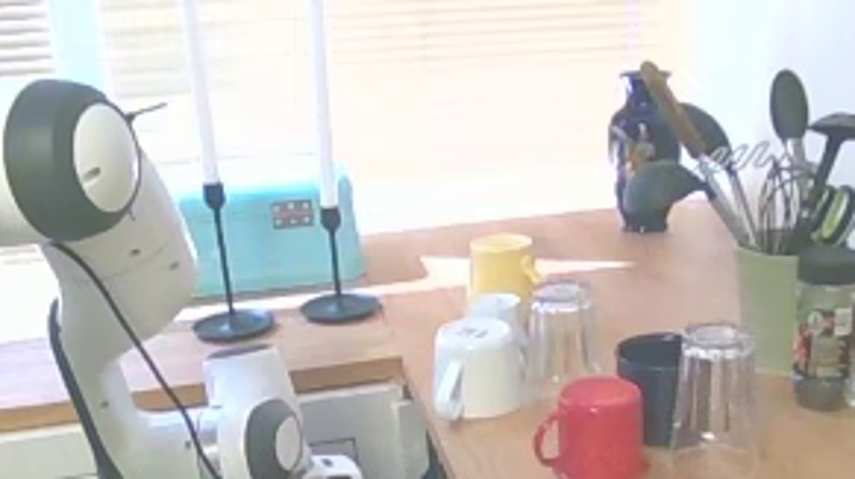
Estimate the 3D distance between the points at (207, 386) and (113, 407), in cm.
13.1
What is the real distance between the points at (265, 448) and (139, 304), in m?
0.205
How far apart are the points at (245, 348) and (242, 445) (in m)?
0.124
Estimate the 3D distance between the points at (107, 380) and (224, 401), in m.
0.118
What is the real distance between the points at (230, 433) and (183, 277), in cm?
18.6
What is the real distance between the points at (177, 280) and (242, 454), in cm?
19.9
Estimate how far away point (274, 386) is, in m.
1.127
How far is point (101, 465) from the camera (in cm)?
104.2
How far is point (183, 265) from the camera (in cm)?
90.0
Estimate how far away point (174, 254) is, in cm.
88.9
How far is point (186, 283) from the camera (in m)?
0.909
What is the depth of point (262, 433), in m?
1.045
